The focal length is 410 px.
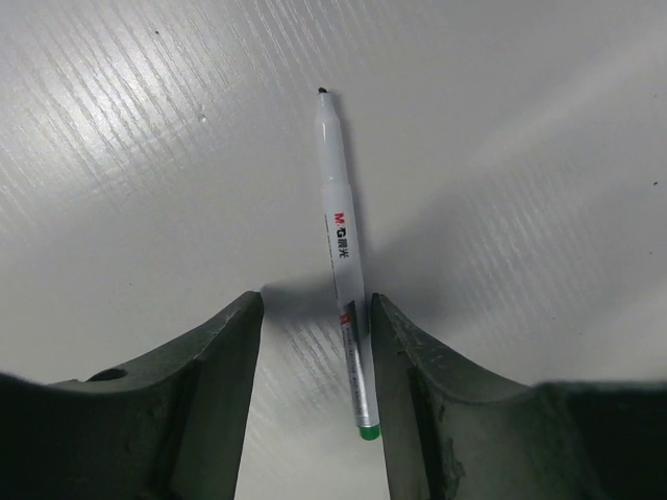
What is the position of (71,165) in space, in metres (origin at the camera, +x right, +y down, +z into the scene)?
(-0.091, -0.031, 0.140)

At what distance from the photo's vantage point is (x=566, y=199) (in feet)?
0.440

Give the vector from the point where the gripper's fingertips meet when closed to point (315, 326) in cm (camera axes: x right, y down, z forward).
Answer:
(-0.8, 0.9, 0.4)

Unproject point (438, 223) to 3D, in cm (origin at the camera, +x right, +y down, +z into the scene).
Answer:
(3.6, -1.0, 13.9)

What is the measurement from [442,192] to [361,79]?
0.045 metres

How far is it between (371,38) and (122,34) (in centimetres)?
7.8

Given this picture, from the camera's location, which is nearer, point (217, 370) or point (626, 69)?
point (217, 370)

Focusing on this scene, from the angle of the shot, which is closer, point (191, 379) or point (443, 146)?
point (191, 379)

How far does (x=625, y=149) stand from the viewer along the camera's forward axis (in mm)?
128

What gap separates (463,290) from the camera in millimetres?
146

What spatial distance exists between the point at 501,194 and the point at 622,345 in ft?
0.247

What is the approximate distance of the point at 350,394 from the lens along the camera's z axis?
0.531 feet

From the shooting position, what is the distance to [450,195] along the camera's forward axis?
0.447ft

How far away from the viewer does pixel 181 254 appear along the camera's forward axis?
5.82 inches

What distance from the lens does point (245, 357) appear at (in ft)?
0.285

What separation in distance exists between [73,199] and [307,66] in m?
0.095

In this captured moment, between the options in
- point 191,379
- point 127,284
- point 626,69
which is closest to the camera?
point 191,379

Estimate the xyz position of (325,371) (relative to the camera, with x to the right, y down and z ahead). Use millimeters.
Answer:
(-3, 46, 159)

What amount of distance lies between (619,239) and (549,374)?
0.056 m

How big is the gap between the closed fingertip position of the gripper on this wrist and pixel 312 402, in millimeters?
45

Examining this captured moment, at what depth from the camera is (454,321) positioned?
150mm

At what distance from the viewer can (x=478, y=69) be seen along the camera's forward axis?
0.407ft

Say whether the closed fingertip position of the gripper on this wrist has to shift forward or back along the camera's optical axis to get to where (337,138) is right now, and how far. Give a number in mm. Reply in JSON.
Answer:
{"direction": "back", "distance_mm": 19}

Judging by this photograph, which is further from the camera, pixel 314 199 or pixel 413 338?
pixel 314 199

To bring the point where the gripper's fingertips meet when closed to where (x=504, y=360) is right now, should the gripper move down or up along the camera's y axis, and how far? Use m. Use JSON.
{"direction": "down", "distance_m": 0.022}

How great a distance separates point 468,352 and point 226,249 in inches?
3.83

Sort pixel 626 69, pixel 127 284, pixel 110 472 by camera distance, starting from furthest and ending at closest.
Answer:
pixel 127 284 > pixel 626 69 > pixel 110 472
